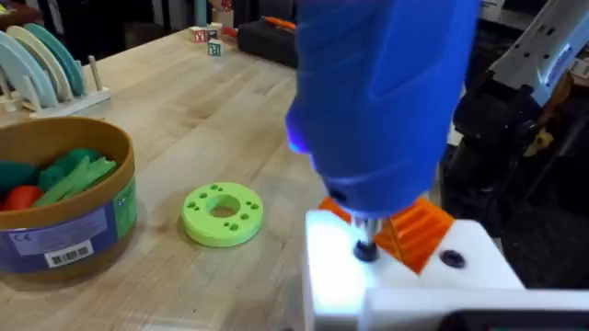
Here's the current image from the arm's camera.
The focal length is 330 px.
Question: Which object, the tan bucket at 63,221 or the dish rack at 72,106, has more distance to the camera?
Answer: dish rack

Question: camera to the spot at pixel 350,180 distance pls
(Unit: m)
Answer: 0.101

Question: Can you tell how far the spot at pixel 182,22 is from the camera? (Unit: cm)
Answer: 278.3

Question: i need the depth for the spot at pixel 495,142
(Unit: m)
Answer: 0.412

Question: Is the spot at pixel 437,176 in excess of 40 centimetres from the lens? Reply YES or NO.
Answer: YES

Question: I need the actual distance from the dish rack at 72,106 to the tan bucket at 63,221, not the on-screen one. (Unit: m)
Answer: 0.349

